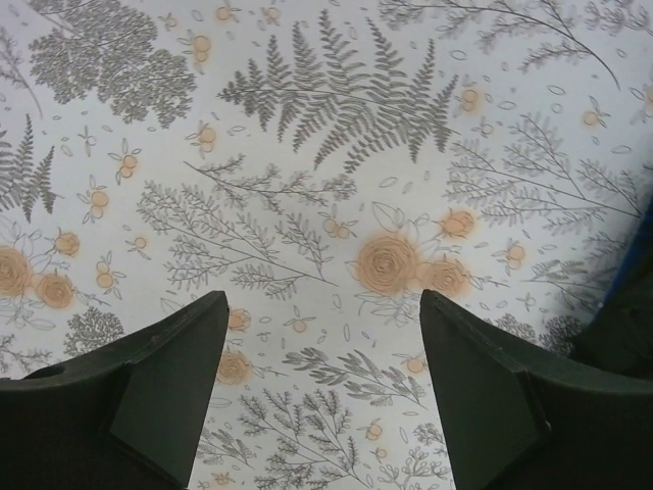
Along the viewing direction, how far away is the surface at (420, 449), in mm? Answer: Around 303 mm.
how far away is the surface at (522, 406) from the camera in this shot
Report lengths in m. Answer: Around 0.074 m.
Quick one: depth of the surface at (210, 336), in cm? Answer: Around 13.0 cm.
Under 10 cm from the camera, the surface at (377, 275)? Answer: No.
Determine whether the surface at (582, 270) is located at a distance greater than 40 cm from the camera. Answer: No.
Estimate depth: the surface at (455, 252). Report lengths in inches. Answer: Around 10.9 in.
